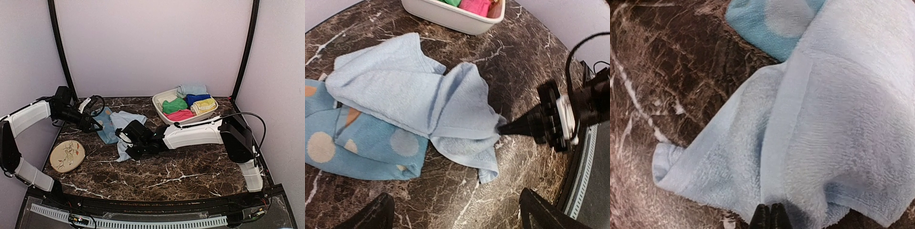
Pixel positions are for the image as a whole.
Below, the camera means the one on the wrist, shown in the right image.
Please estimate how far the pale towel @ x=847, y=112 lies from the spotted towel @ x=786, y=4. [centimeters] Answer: 10.1
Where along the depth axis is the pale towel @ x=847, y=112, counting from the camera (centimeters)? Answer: 10.2
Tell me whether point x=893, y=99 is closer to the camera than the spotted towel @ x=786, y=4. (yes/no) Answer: yes
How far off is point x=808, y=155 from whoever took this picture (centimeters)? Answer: 9.5
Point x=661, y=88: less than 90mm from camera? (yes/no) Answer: no
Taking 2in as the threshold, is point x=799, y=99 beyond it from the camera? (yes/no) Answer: yes
